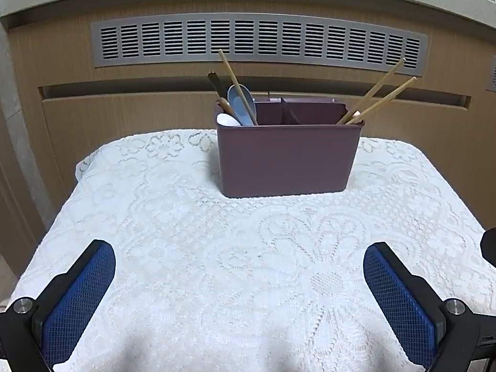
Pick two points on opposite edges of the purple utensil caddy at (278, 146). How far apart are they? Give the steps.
True size ≈ 17.7 cm
Edges: (218, 150), (358, 142)
Apparent size = √((358 − 218)² + (150 − 142)²) = 140 px
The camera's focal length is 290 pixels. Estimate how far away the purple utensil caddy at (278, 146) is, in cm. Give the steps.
Depth = focal length × true size ÷ apparent size = 290 × 17.7 ÷ 140 = 36.7 cm
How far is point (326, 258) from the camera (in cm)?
29.0
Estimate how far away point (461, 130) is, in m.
0.499
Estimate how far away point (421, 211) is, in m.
0.345
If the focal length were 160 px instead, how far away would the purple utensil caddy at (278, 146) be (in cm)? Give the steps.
Depth = focal length × true size ÷ apparent size = 160 × 17.7 ÷ 140 = 20.2 cm
